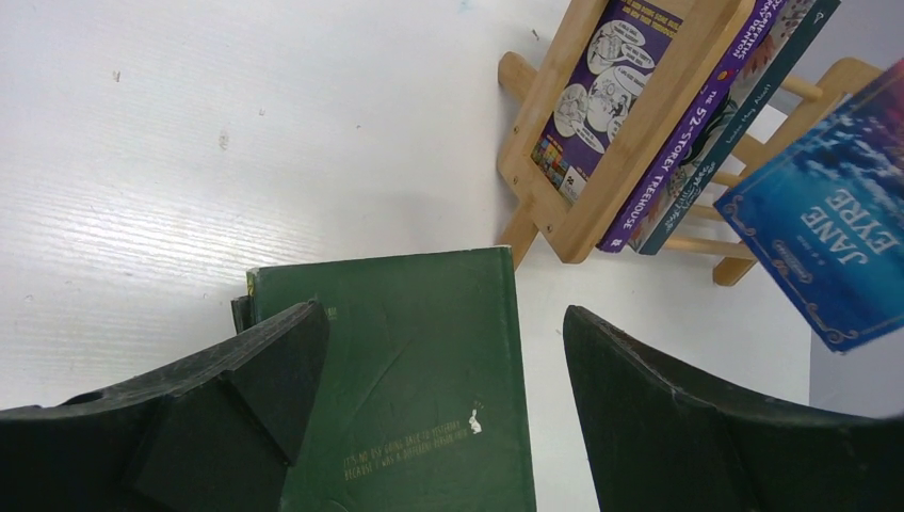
Nudging the purple book seen at [613, 239] sideways with fingers on its left side in the camera's view: away from the gripper or toward the gripper?
A) away from the gripper
B) toward the gripper
Answer: A
Moving the top green book seen at [416, 445] only sideways to close the gap with the purple book seen at [613, 239], does it go left or right?
A) left
B) right
Answer: B
With y growing downward, would a filter keeping objects whose y is greater than the y of the top green book seen at [416, 445] keep the purple book seen at [613, 239]?
A) yes
B) no
Answer: B
